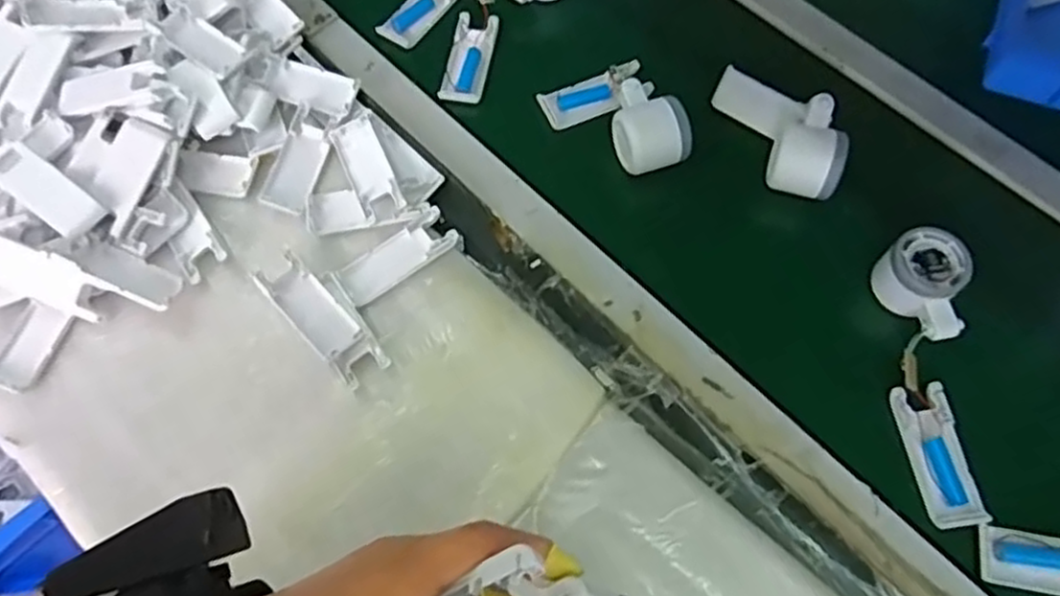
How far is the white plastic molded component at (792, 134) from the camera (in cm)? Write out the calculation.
Opposite edges: (710, 102), (849, 143)
Actual size ≈ 12.8 cm
Apparent size = √((849 − 710)² + (143 − 102)²) = 145 px
Focal length ≈ 730 px
Depth = focal length × actual size / apparent size = 730 × 12.8 / 145 = 64.4 cm
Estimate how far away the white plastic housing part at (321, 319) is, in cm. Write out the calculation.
Opposite edges: (285, 252), (390, 365)
Actual size ≈ 12.4 cm
Apparent size = √((390 − 285)² + (365 − 252)²) = 154 px
Depth = focal length × actual size / apparent size = 730 × 12.4 / 154 = 58.8 cm
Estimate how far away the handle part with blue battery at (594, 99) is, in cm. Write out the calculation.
Opposite edges: (539, 105), (640, 66)
Actual size ≈ 10.3 cm
Apparent size = √((640 − 539)² + (105 − 66)²) = 108 px
Depth = focal length × actual size / apparent size = 730 × 10.3 / 108 = 69.6 cm
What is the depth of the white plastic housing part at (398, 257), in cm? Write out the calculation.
Opposite edges: (347, 297), (456, 231)
Actual size ≈ 10.8 cm
Apparent size = √((456 − 347)² + (297 − 231)²) = 127 px
Depth = focal length × actual size / apparent size = 730 × 10.8 / 127 = 62.1 cm
